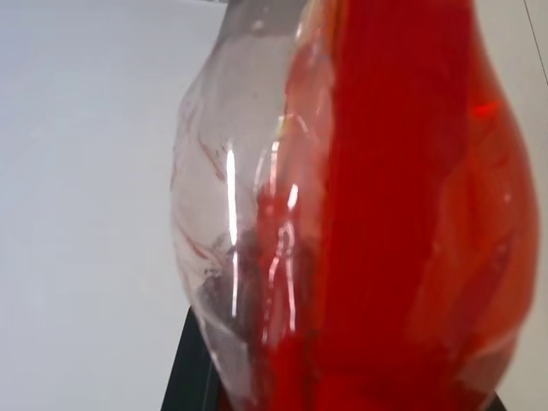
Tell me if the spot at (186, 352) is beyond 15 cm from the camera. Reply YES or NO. NO.
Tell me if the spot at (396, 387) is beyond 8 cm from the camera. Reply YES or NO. NO.
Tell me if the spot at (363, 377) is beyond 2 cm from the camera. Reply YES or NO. YES.
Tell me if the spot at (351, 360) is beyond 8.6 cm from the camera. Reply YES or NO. NO.
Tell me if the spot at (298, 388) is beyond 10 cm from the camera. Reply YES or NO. NO.
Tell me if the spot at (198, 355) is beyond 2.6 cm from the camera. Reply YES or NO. YES.
